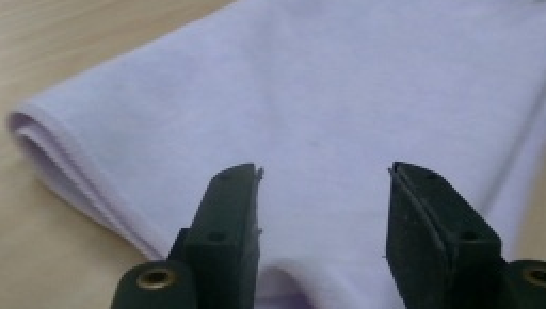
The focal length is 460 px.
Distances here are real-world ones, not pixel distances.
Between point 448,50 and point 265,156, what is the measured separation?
0.171m

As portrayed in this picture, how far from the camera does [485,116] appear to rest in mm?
262

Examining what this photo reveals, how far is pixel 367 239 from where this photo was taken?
0.601ft

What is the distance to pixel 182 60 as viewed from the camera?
236mm

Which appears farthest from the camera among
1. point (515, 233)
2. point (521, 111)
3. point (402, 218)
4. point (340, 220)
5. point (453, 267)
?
point (521, 111)

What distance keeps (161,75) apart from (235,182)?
14.3 cm

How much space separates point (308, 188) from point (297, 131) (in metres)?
0.036

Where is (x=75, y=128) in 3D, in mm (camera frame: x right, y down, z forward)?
(-77, -10, 181)

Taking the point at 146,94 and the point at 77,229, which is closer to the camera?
the point at 77,229

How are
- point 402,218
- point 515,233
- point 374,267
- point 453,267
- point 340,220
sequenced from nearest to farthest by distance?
1. point 453,267
2. point 402,218
3. point 374,267
4. point 340,220
5. point 515,233

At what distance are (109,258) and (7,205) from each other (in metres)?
0.048

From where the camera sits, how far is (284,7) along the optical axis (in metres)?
0.295

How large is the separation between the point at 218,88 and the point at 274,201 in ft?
0.234

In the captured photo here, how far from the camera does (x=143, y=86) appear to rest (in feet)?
0.709

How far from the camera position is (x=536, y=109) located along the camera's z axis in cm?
28.7

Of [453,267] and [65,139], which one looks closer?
[453,267]

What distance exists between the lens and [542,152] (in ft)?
0.897

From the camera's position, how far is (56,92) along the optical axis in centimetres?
19.0

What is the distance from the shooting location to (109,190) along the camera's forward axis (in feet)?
0.582

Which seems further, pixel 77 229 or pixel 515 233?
pixel 515 233

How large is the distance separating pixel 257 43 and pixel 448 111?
0.116 m

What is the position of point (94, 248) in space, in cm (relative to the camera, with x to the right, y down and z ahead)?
(-6.8, 3.6, 17.6)

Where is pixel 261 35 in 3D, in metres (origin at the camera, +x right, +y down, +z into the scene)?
(-0.007, -0.069, 0.272)
